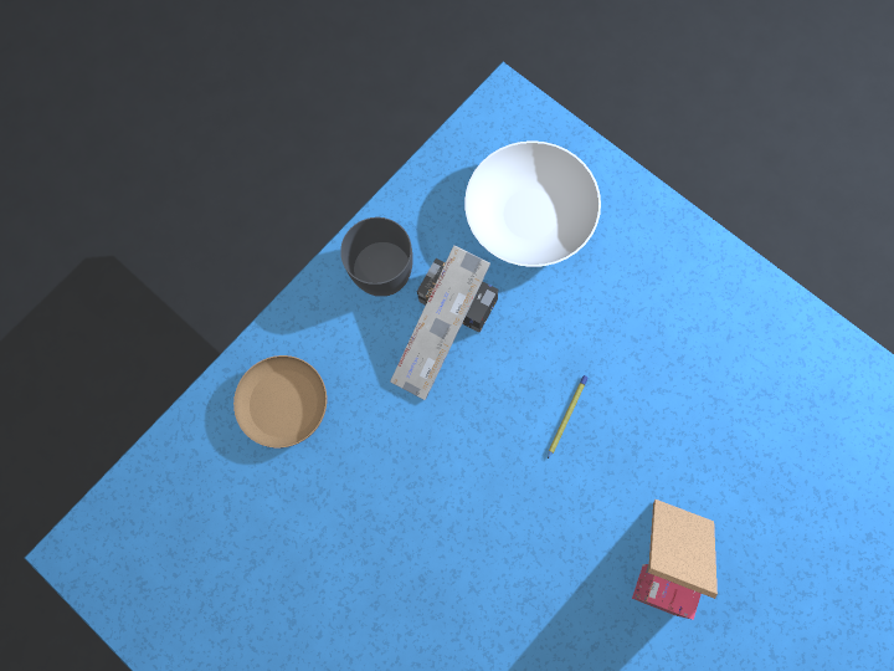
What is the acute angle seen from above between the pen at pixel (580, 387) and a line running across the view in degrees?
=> 64 deg.
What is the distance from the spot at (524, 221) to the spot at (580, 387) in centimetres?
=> 25.5 cm.
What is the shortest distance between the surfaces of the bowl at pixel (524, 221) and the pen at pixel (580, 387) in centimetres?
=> 15.9 cm.
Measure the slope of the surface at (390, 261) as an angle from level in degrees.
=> 0 deg.
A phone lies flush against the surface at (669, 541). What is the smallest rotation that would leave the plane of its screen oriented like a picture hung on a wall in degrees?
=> 38 deg.
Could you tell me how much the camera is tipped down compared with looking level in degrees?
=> 75 deg.
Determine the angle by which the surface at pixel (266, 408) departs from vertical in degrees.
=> 90 deg.
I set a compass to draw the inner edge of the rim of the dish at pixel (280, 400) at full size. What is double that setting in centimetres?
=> 12.5 cm.
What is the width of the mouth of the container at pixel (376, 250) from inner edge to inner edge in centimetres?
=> 9.4 cm.
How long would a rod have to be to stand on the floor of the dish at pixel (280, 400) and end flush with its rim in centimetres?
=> 2.0 cm.
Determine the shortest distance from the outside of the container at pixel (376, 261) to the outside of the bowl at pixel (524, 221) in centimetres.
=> 8.7 cm.
